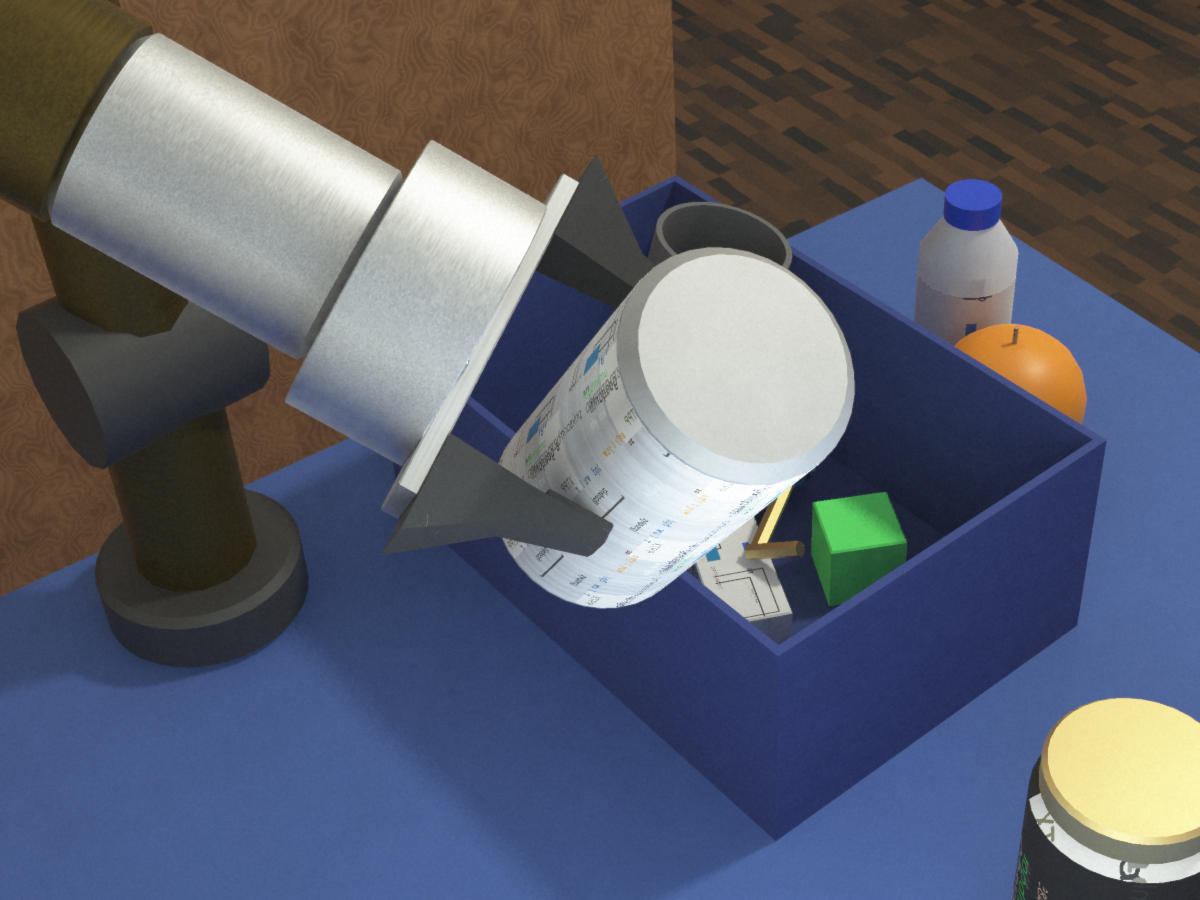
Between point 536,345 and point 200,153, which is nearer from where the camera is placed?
point 200,153

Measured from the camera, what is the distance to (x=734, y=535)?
36.67 inches

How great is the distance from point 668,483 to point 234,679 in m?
0.503

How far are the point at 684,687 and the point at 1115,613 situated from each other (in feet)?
0.774

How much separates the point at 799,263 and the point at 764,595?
0.605 feet

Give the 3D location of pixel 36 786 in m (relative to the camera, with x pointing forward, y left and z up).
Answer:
(0.894, 0.264, -0.158)

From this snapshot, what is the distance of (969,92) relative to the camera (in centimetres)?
274.2

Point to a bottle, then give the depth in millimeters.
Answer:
[966, 265], 1017 millimeters

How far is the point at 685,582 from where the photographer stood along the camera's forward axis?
0.805 metres

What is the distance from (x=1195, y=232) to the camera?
245.1 cm

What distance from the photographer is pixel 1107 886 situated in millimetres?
688

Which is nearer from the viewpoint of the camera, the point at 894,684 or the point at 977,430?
the point at 894,684

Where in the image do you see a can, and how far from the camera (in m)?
(683,420), 0.474 m

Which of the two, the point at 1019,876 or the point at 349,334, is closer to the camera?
the point at 349,334

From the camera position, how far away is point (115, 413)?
835 mm

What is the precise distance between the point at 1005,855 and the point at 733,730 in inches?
5.18

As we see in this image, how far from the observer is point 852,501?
3.125ft

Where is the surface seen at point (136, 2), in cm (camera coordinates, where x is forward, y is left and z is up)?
(118.5, 28.8, 27.8)

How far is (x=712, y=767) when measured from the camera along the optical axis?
0.866m
